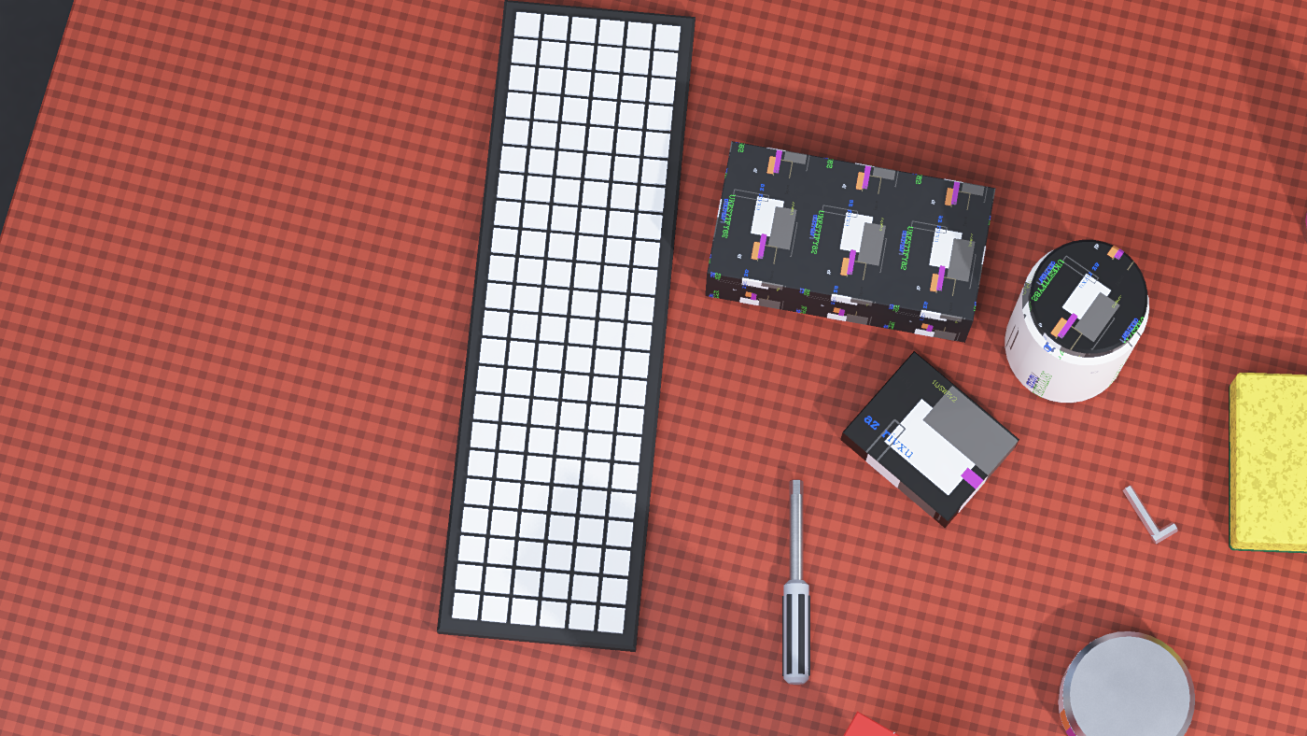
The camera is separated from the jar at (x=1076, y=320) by 7.3 feet.
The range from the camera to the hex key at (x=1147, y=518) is 7.6 feet.
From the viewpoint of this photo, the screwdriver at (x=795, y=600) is 7.5 feet away.
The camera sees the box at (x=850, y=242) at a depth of 7.6 feet.
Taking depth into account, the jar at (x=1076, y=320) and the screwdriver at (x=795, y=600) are 0.9 feet apart.
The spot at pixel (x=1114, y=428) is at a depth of 7.7 feet.
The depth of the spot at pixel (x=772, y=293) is 7.6 feet.
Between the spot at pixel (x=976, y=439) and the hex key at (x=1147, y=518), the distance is 0.4 feet.
